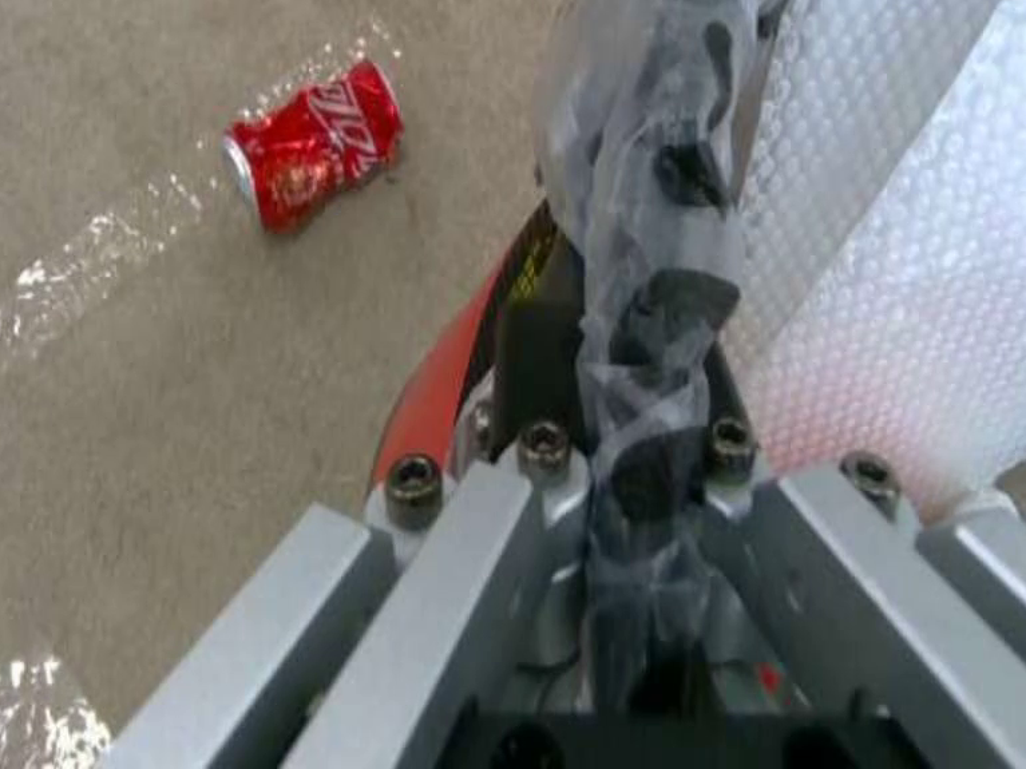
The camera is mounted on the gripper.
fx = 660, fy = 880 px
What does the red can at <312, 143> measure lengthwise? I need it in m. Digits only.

0.122

